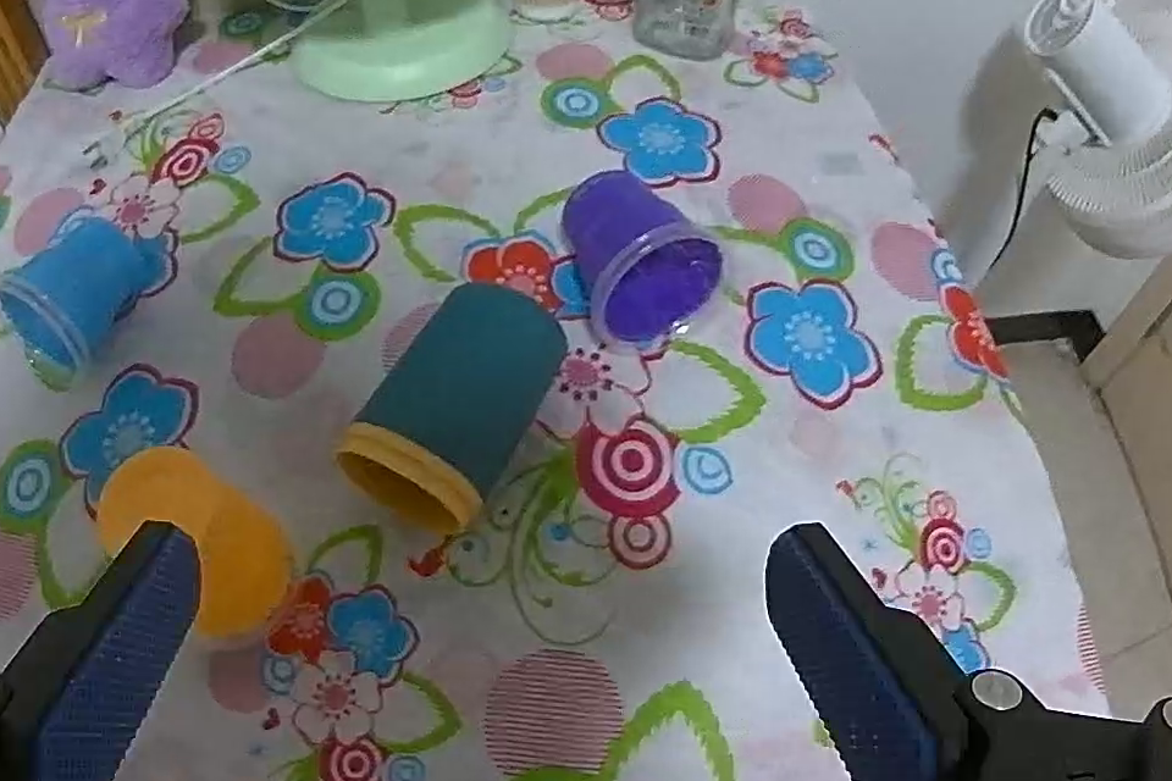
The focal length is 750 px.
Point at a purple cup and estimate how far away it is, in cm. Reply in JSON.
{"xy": [625, 236], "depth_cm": 35.0}
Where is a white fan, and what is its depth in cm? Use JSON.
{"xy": [1121, 209], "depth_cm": 52.2}
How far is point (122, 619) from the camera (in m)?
0.086
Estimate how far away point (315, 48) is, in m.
0.545
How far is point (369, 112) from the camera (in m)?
0.520
